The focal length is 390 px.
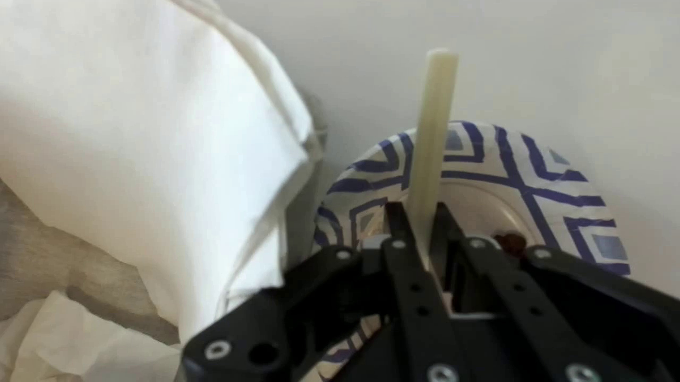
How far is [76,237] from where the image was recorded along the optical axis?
177 mm

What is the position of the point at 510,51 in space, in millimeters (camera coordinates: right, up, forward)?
(95, 80, 221)

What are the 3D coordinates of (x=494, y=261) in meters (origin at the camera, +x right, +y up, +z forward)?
(0.046, -0.021, 0.117)

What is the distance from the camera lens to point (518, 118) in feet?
0.718

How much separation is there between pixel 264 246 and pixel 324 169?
10.7 centimetres

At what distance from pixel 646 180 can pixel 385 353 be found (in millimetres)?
217

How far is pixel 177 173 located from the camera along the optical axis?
13.4 cm

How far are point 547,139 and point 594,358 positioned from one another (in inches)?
6.82

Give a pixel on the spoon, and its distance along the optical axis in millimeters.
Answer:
(433, 128), 143 millimeters

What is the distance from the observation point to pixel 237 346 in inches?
3.32

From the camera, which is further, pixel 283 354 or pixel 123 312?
pixel 123 312

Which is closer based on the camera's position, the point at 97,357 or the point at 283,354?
the point at 283,354

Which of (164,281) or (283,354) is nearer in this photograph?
(283,354)

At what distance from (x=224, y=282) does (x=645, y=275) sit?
227 mm

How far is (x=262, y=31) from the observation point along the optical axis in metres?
0.213

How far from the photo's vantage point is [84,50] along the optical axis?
0.376 feet

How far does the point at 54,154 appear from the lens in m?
0.143

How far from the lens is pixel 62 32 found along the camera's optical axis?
0.112 m
